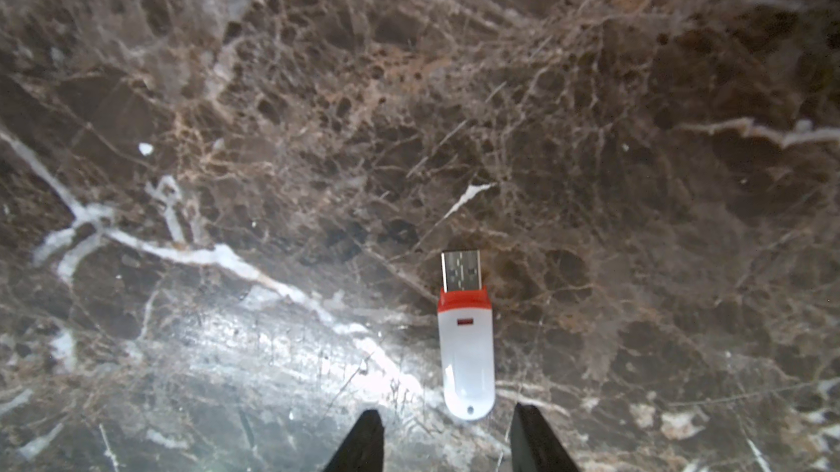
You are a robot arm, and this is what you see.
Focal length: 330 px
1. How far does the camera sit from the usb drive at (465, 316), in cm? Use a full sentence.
From the viewpoint of this photo, the usb drive at (465, 316) is 11 cm away.
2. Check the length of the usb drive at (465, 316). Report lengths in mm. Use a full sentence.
Judging from the image, the usb drive at (465, 316) is about 55 mm long.
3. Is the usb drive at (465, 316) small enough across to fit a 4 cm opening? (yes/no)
Yes
